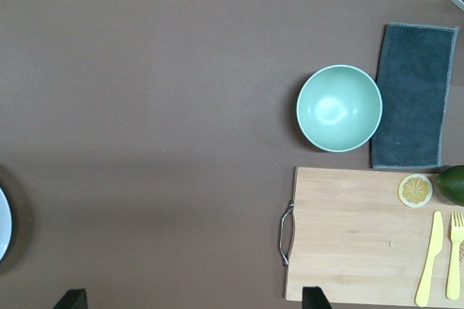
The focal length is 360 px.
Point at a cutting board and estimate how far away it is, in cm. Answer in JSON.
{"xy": [359, 243], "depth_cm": 62.3}
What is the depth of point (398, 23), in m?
0.59
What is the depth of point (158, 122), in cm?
60.3
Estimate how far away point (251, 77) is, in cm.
59.7
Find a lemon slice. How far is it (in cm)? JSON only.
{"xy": [415, 192], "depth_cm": 61.2}
